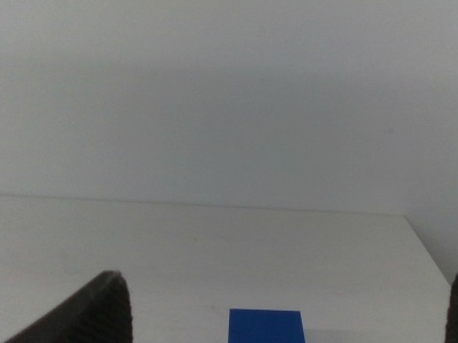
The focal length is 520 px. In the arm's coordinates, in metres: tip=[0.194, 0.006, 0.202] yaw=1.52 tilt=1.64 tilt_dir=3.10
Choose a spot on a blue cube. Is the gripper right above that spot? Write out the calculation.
Blue cube: pixel (267, 341)
Going straight down, the gripper lands: below the image
Error right in the image ≈ 0.005 m
Error up in the image ≈ 0.189 m
Image right, in the arm's axes = (cos(yaw), sin(yaw)) = (cos(1.52), sin(1.52)) = (0.051, 0.999)
Image up, in the arm's axes = (-sin(yaw), cos(yaw)) = (-0.999, 0.051)
Move = error right * image right + error up * image up = 0.005 * (0.051, 0.999) + 0.189 * (-0.999, 0.051) = (-0.189, 0.015) m
Goal = tip + move = (0.194, 0.006) + (-0.189, 0.015) = (0.005, 0.021) m
Distance to move = sqrt((-0.189)^2 + 0.015^2) = 0.190 m
Lined up (within 0.02 m)? 0.190 >= 0.02, so no
